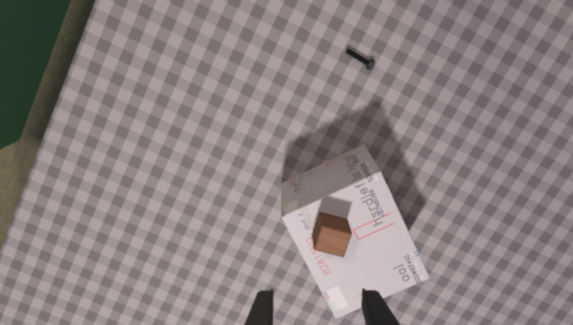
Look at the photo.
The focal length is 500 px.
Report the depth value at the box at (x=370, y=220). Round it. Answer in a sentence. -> Measured from the camera, the box at (x=370, y=220) is 43 centimeters away.
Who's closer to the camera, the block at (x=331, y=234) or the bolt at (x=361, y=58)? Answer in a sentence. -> Weighing the block at (x=331, y=234) against the bolt at (x=361, y=58) for camera distance, the nearer is the block.
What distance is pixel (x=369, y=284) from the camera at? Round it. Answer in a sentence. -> In this image, the depth of pixel (x=369, y=284) is roughly 45 centimeters.
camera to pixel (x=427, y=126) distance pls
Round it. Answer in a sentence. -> Pixel (x=427, y=126) appears at a camera distance of 50 centimeters.
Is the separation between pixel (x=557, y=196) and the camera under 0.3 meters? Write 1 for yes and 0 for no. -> 0
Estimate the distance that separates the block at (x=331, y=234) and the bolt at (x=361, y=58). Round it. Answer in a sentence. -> The real-world distance between the block at (x=331, y=234) and the bolt at (x=361, y=58) is approximately 18 centimeters.
